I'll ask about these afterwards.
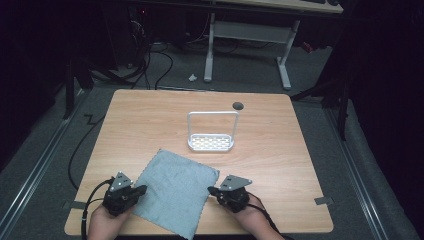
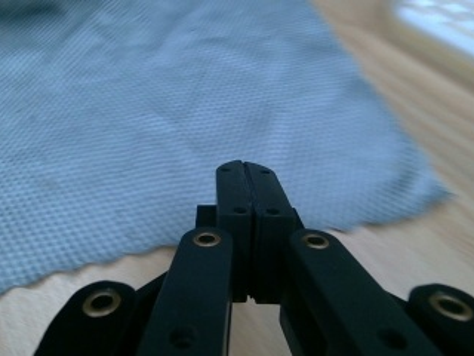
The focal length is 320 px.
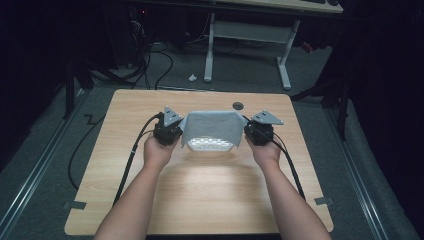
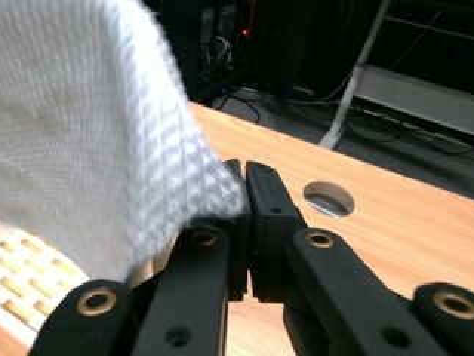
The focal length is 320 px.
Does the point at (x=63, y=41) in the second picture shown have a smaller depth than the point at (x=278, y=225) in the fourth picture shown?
no
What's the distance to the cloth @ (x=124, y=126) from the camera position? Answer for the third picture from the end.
6.7 inches
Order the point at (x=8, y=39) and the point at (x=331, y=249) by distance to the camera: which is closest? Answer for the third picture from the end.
the point at (x=331, y=249)
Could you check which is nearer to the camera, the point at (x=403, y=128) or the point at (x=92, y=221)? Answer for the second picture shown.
the point at (x=92, y=221)
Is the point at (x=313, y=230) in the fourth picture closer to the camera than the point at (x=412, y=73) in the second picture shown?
yes
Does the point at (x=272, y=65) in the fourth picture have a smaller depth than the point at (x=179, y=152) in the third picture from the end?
no
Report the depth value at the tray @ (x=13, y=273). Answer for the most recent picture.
7.9 inches
